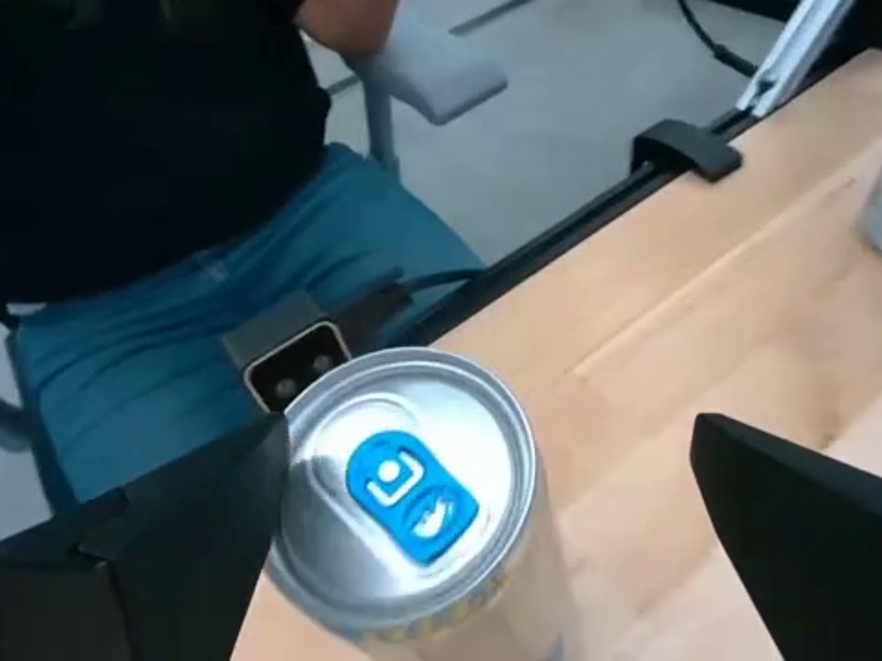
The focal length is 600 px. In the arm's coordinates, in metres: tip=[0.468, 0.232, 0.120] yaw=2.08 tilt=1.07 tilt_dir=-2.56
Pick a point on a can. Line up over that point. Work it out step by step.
Can: pixel (395, 494)
Where the gripper would land: (500, 435)
Error right in the picture ≈ -0.018 m
Error up in the picture ≈ -0.013 m
Picture right, in the arm's axes = (cos(yaw), sin(yaw)) = (cos(2.08), sin(2.08)) = (-0.487, 0.873)
Picture up, in the arm's axes = (-sin(yaw), cos(yaw)) = (-0.873, -0.487)
Move = error right · picture right + error up · picture up = -0.018 · (-0.487, 0.873) + (-0.013) · (-0.873, -0.487) = (0.020, -0.009) m
Target = tip + move = (0.468, 0.232) + (0.020, -0.009) = (0.488, 0.223) m
Distance to move = √(0.020² + (-0.009)²) = 0.022 m
Lined up before moving (within 0.02 m)? 0.022 ≥ 0.02, so no
